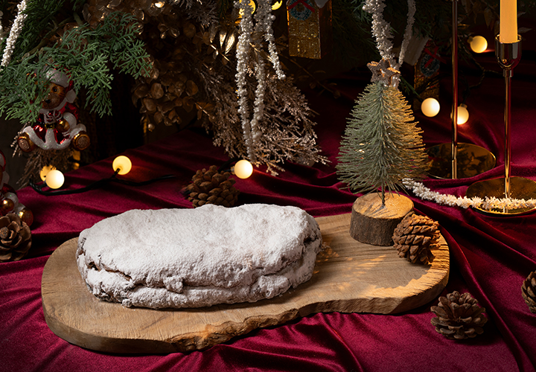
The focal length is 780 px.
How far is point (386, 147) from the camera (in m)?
0.746
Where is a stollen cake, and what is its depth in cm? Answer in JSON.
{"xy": [199, 255], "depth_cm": 70.2}
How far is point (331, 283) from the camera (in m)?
0.727
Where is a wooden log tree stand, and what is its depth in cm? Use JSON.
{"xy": [378, 217], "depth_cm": 76.3}
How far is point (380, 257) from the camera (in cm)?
75.7
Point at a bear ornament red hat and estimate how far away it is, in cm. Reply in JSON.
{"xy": [56, 119], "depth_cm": 85.2}
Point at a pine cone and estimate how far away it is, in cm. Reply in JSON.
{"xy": [458, 316], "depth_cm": 67.4}
